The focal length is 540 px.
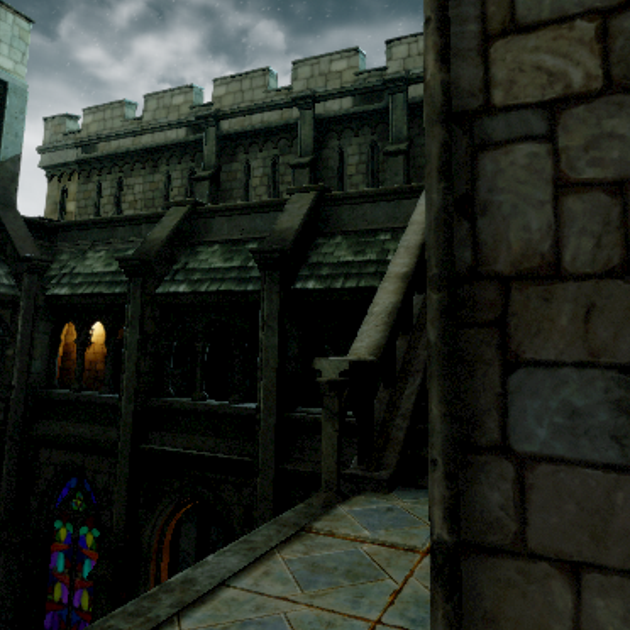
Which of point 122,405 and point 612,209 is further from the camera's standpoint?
point 122,405

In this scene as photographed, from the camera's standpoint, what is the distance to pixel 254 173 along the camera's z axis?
1674 centimetres

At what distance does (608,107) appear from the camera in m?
1.91

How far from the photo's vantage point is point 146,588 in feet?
39.3

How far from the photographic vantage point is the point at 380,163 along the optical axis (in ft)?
49.3

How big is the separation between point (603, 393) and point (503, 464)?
0.42 m

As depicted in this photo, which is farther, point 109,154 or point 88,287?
point 109,154

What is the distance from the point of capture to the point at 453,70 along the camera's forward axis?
2.16 m

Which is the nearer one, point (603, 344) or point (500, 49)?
point (603, 344)

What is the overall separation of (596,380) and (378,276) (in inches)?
337

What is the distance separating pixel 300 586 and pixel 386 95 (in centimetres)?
1401

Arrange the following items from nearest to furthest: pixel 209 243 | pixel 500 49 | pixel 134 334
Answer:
pixel 500 49 < pixel 134 334 < pixel 209 243

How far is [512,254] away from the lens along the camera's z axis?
203cm

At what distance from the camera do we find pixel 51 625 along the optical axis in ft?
50.6

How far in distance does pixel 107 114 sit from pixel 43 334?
975cm

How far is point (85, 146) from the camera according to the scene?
19635 millimetres

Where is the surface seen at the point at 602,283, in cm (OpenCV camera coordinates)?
(100, -12, 191)

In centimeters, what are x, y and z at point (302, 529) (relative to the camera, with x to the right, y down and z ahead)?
(-10, 162, 442)

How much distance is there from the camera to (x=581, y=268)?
6.35ft

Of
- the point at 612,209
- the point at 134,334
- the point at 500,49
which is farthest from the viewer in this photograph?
the point at 134,334

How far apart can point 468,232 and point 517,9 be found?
0.92 metres

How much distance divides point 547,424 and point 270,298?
898cm

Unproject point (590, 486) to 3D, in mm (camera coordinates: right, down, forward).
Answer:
(919, 558, 1908)
